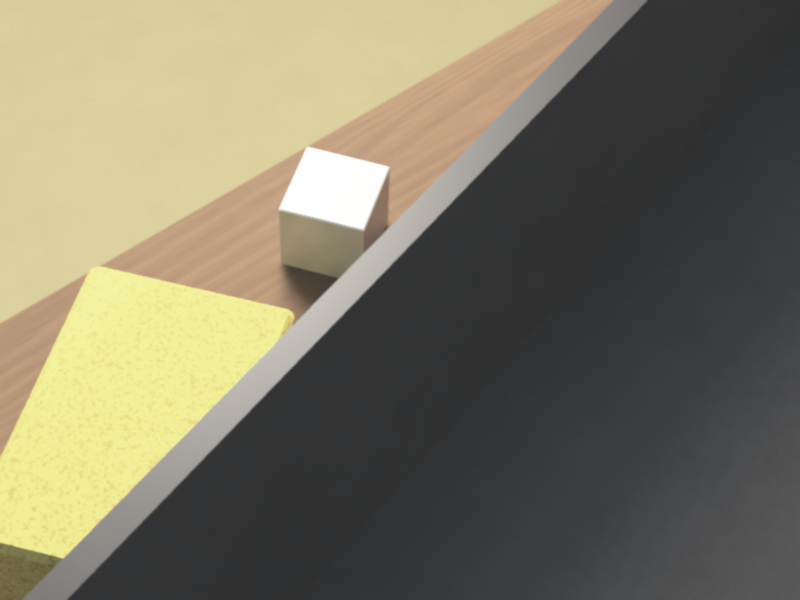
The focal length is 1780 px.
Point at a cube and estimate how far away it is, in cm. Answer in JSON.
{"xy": [332, 212], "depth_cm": 57.5}
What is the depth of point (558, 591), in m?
0.522
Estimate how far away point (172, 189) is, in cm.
141.3
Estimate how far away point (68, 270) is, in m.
1.361
